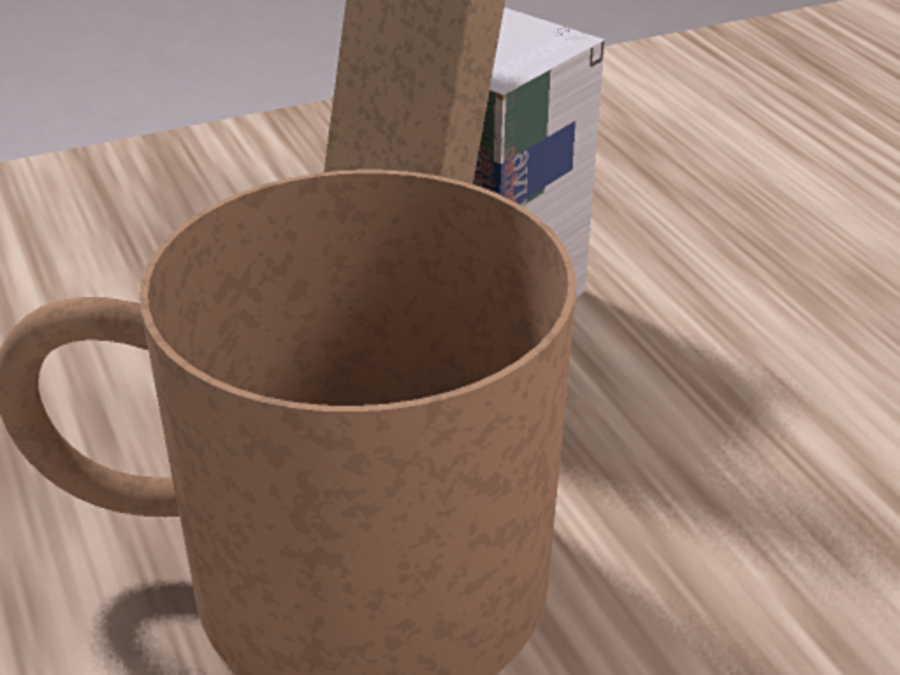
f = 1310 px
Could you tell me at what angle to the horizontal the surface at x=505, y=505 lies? 89 degrees
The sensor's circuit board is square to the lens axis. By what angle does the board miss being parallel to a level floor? 54 degrees
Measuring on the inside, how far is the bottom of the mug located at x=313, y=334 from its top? 3.5 inches
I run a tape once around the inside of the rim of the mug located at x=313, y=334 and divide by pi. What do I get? 3.5 inches
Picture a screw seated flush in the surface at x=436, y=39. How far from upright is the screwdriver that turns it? 76 degrees
